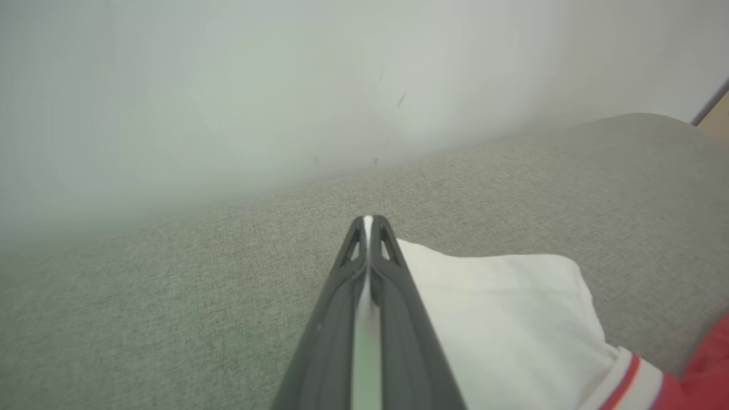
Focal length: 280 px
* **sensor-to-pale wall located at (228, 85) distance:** 10.7 inches.
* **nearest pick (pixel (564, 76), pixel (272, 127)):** Pixel (272, 127).
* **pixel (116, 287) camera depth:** 6.1 inches.
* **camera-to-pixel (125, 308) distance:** 5.7 inches.
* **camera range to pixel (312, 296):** 6.2 inches.
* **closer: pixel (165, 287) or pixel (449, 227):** Pixel (165, 287).
